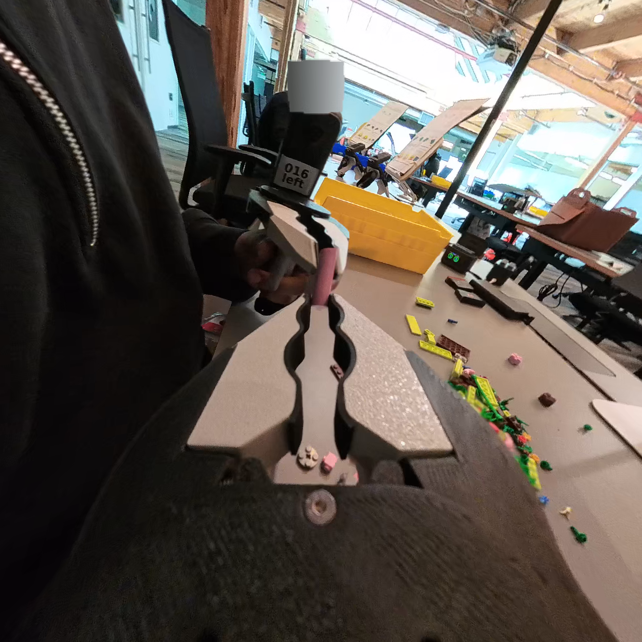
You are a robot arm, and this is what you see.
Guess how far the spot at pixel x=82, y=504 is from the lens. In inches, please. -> 5.3 in, roughly.
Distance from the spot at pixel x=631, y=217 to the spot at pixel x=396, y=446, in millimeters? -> That's roughly 2834 mm.
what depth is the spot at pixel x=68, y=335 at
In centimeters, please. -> It's 14.5 cm away.
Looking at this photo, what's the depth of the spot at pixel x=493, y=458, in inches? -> About 2.4 in from the camera.
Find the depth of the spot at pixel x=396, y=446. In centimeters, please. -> Roughly 6.4 cm from the viewpoint.
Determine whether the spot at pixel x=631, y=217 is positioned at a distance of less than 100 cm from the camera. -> no
